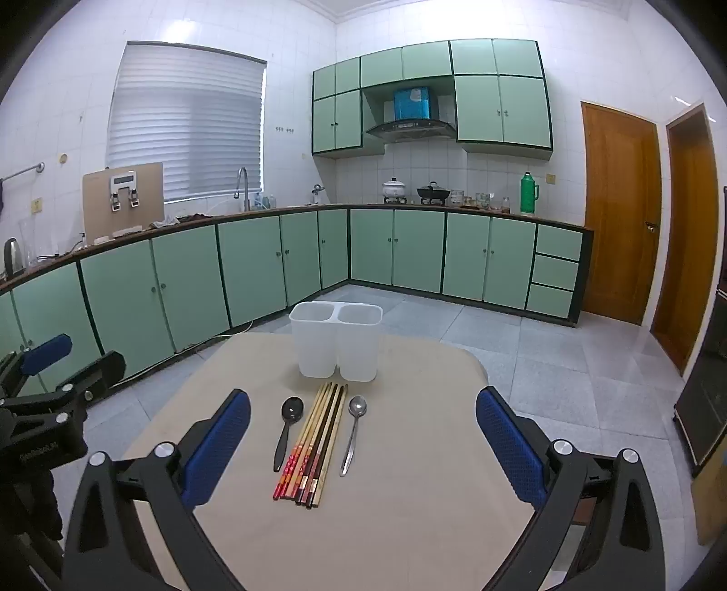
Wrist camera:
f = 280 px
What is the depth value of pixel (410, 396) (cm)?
About 44.2 cm.
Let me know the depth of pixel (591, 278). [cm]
195.5 cm, roughly.
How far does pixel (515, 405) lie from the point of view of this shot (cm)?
I'd say 107.4 cm.
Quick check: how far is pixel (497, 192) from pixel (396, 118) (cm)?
I get 118.2 cm.
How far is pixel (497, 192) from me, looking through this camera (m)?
The camera is 2.218 m from pixel (497, 192).
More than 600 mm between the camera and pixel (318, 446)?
No
